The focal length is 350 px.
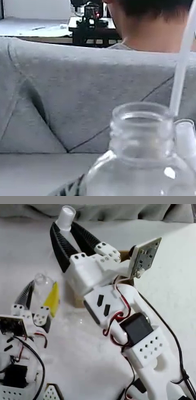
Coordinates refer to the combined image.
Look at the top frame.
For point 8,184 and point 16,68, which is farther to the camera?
point 8,184

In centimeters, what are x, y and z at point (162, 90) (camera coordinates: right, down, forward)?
(7.0, -0.9, 37.4)

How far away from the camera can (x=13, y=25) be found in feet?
5.719

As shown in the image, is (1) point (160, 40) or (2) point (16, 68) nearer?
(2) point (16, 68)

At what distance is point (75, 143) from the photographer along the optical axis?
1.620ft

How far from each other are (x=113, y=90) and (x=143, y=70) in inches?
1.82

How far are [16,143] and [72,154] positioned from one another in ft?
0.274

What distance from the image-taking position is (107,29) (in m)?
1.110

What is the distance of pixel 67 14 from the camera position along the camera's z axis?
2095 millimetres

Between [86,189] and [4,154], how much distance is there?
0.416m

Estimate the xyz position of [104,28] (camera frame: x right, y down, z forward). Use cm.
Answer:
(2.1, -22.0, 111.1)

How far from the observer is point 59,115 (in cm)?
43.5

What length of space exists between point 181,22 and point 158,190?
402 mm

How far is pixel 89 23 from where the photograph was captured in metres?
1.121

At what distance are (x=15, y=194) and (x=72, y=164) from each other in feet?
0.307

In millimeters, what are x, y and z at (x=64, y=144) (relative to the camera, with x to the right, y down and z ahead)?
(-48, 67, 500)

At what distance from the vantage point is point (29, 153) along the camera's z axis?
526 mm

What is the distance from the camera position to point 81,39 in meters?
1.142

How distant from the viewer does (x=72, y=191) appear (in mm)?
138

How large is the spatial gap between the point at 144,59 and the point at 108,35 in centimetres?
79.0
